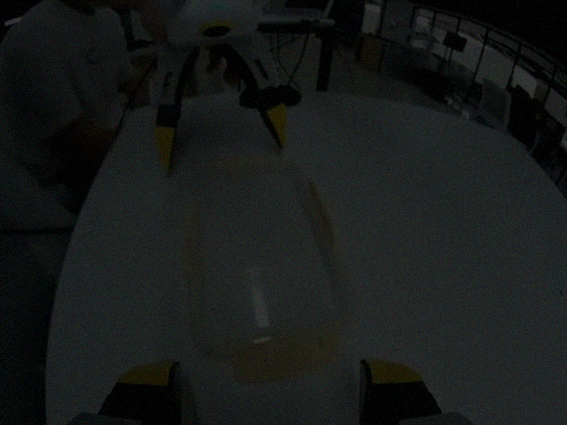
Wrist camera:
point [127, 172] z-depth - 25 centimeters
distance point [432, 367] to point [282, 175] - 22 centimeters
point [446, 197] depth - 27 centimeters
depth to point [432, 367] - 13 centimeters
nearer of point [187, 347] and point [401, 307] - Point [187, 347]
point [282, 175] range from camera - 25 centimeters
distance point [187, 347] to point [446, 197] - 32 centimeters
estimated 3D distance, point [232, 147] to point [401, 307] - 24 centimeters
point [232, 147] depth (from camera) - 29 centimeters
